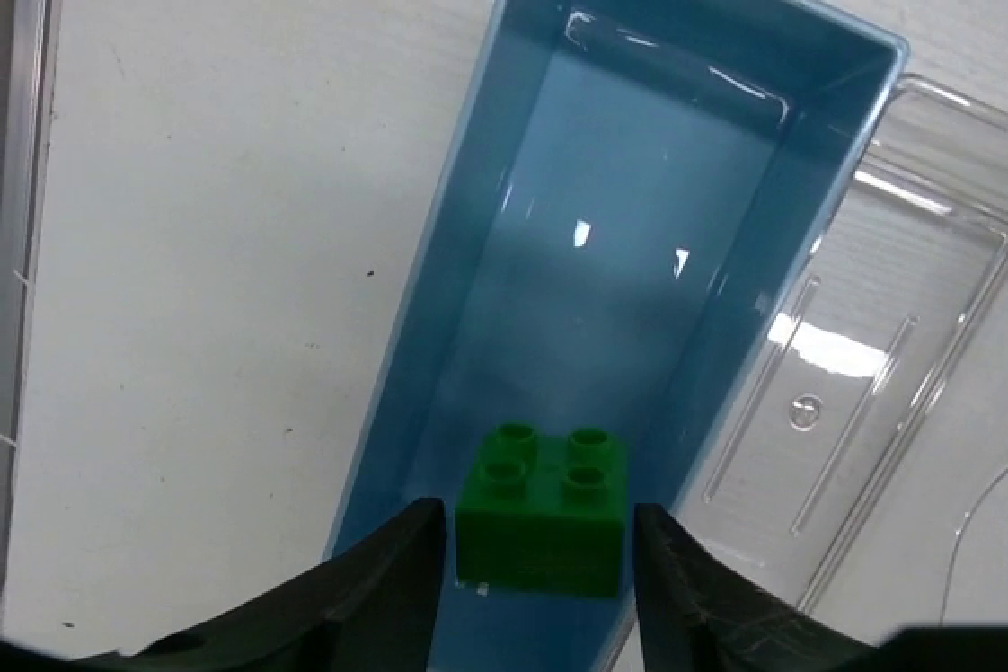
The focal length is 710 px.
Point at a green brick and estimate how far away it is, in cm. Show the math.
Position in the image: (543, 512)
Edge pixels: (459, 502), (624, 515)
Apparent span = √((624 - 459)² + (515 - 502)²) = 166 px
Physical span ≈ 3.0 cm
Distance from the camera = focal length × physical span / apparent span = 710 × 3.0 / 166 = 12.8 cm
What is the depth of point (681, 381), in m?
0.210
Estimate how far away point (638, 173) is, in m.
0.201
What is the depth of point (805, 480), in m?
0.230
